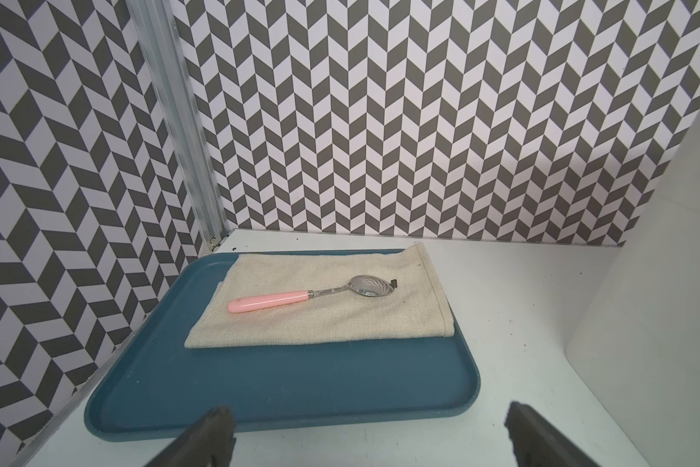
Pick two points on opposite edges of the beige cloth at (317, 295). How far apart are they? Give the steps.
True size ≈ 26.4 cm
Edges: (210, 302), (442, 289)
Size in the image = √((442 − 210)² + (302 − 289)²) = 232 px
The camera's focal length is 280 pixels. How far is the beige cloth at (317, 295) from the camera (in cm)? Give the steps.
Depth = focal length × true size / size in the image = 280 × 26.4 / 232 = 31.9 cm
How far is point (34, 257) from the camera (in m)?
0.26
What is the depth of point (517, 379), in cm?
25.7
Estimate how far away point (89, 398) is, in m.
0.23
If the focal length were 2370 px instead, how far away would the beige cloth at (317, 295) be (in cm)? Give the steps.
Depth = focal length × true size / size in the image = 2370 × 26.4 / 232 = 269.7 cm
